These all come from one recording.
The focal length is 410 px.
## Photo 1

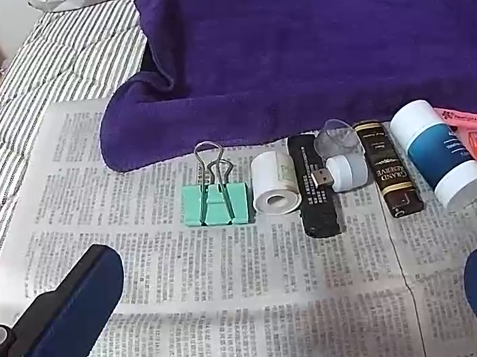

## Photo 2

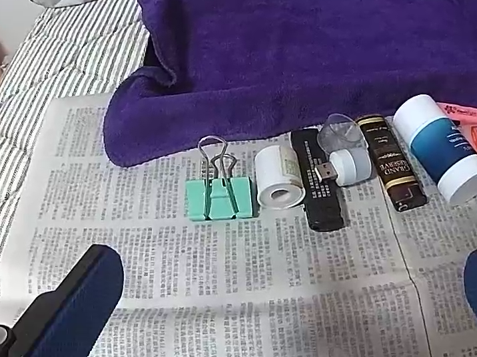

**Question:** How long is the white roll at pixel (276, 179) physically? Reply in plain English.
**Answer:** Maybe 4.2 centimeters.

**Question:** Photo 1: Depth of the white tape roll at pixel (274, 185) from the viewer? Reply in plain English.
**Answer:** Roughly 24.6 centimeters from the viewpoint.

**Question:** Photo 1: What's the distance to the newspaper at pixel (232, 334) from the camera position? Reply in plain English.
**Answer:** Looks like 19.9 centimeters.

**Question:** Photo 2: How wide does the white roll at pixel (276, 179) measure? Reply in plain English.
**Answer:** 2.8 centimeters or so.

